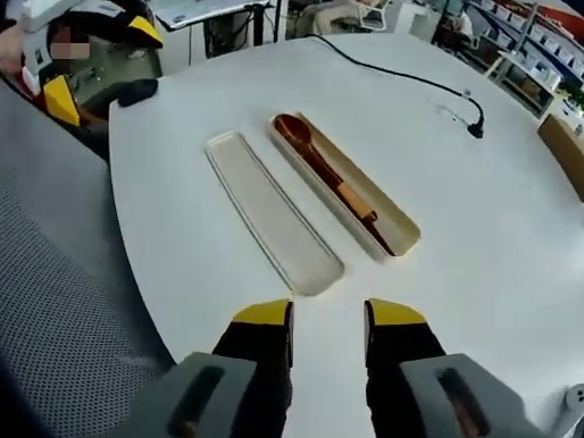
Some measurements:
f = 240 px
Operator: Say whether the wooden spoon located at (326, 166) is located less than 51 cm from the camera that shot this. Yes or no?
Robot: yes
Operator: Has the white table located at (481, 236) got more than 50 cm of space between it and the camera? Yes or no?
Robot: no
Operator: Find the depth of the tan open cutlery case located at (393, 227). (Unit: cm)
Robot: That's 23.3 cm.
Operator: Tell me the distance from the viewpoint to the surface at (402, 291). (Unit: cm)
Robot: 21.6 cm from the camera.
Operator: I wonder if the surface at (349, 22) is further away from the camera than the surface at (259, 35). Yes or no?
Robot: yes
